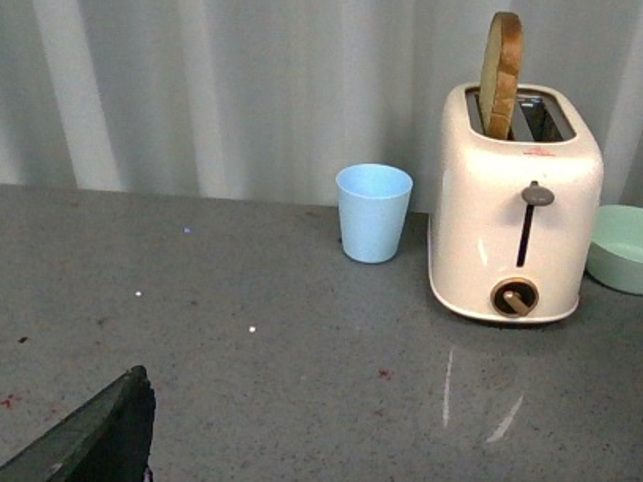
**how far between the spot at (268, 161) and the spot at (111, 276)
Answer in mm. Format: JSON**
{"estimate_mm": 241}

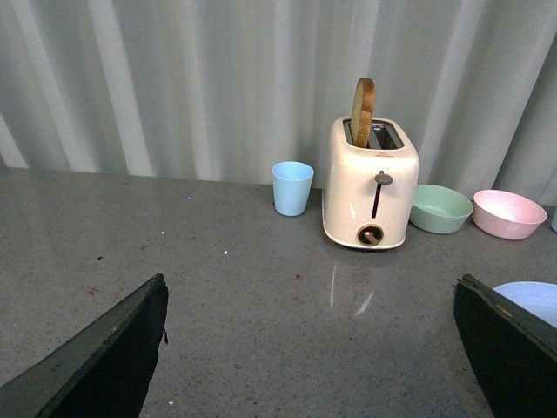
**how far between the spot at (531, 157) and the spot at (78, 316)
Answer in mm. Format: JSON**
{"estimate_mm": 815}

